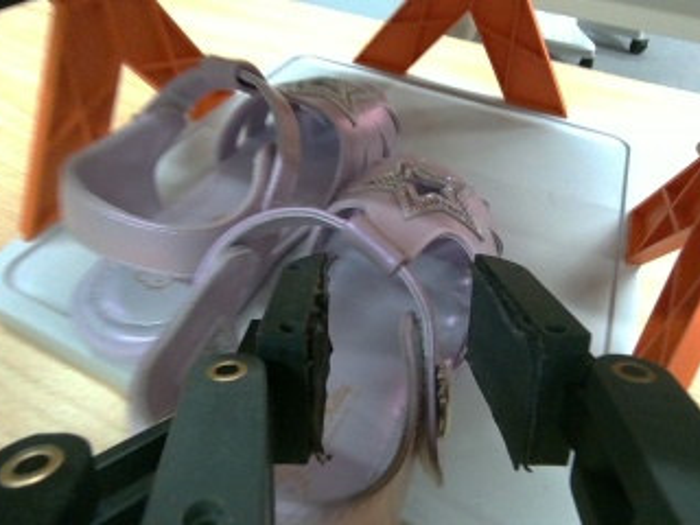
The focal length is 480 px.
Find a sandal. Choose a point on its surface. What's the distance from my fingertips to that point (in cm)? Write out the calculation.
Where the fingertips would meet: pixel (397, 289), depth ≈ 11.2 cm
Sandal: pixel (311, 127), depth ≈ 19.6 cm
Forward = object depth - fingertip depth = 19.6 - 11.2 = 8.4 cm
Right of the fingertips ≈ -2.9 cm
Down from the fingertips ≈ -6.2 cm
Total distance = √(forward² + right² + down²) = √(8.4² + (-2.9)² + (-6.2)²) = 10.8 cm
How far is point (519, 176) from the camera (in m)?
0.247
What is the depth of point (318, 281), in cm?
9.0
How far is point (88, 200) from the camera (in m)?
0.125
